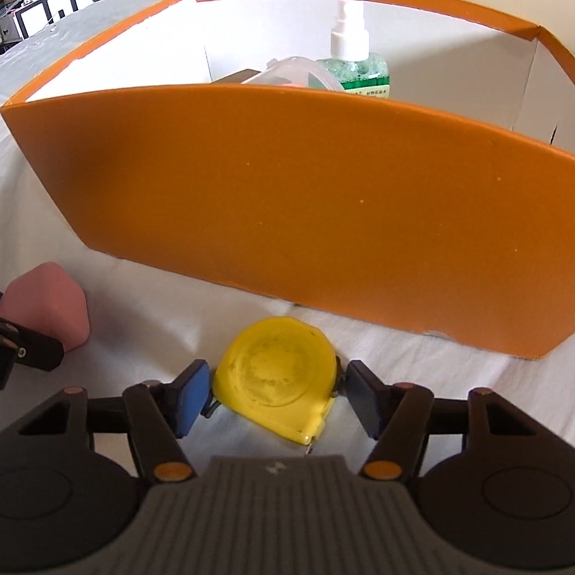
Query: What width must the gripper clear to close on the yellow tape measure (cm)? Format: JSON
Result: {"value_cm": 4.4}
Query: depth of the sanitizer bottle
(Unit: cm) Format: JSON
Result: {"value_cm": 17.3}
